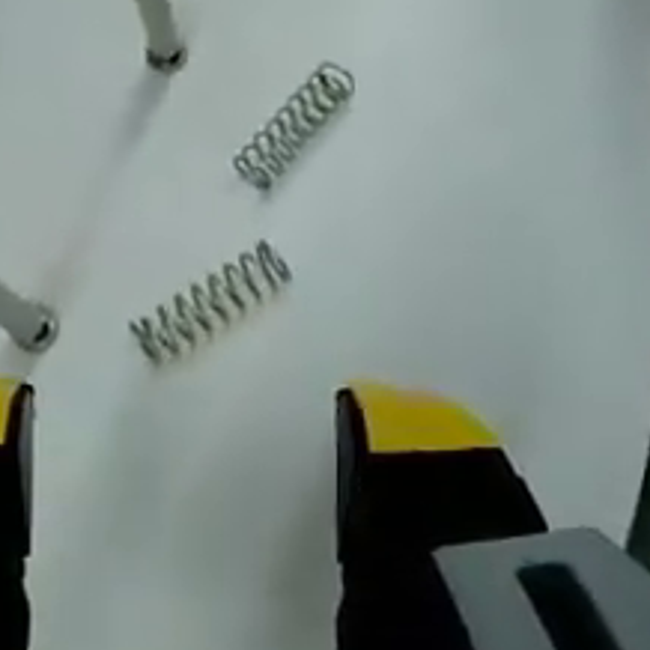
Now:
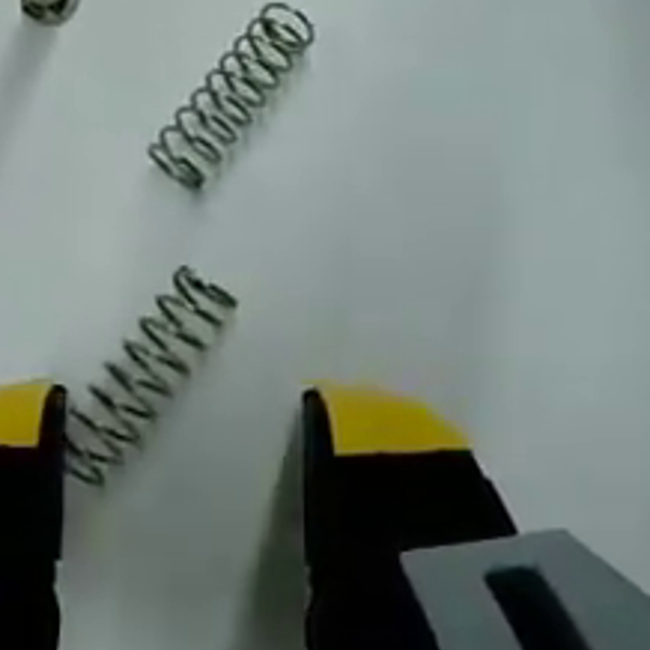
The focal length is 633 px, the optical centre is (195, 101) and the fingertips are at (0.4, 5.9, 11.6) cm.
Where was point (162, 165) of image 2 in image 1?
[242, 172]
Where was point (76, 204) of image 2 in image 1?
[179, 198]
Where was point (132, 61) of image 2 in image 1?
[225, 100]
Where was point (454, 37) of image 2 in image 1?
[467, 91]
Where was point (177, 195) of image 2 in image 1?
[251, 195]
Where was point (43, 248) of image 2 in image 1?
[154, 228]
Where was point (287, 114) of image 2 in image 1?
[334, 141]
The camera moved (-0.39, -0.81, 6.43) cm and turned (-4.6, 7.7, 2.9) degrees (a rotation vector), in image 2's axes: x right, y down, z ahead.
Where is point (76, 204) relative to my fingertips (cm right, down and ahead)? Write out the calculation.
Match in image 1: (179, 198)
Lens distortion: small
Corrected for the turn = (179, 198) rotated by (4.6, -7.7, -2.9) degrees = (97, 150)
Parallax in y = 150 - 204 = -54 px
Pixels from centre = 150 - 101 = 49 px
Depth = (focal length * move down - pixels from centre * move ahead) / parallax = (633 * (-0.81) - 49 * 6.43) / (-54) = (-512.73 - 315.07) / (-54) = -827.8 / (-54) = 15.3 cm
Right of the camera = (x - centre x) * depth / focal length = (76 - 195) * 15.3 / 633 = -2.9 cm
Down from the camera = (y - centre y) * depth / focal length = (204 - 101) * 15.3 / 633 = 2.5 cm
From the fingertips = (right, down, depth) - fingertips = (-2.9, 2.5, 15.3) - (0.4, 5.9, 11.6) = (-3.3, -3.4, 3.7) cm
Between the fingers? no
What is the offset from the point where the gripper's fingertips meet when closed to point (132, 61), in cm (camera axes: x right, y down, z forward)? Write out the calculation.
Match in image 1: (225, 100)
Lens distortion: too large to triangulate
Estimated depth ~ 17.0 cm
Right of the camera = (x - centre x) * depth / focal length = (132 - 195) * 17.0 / 633 = -1.7 cm
Down from the camera = (y - centre y) * depth / focal length = (61 - 101) * 17.0 / 633 = -1.1 cm
From the fingertips = (right, down, depth) - fingertips = (-1.7, -1.1, 17.0) - (0.4, 5.9, 11.6) = (-2.1, -7.0, 5.4) cm
Between the fingers? no
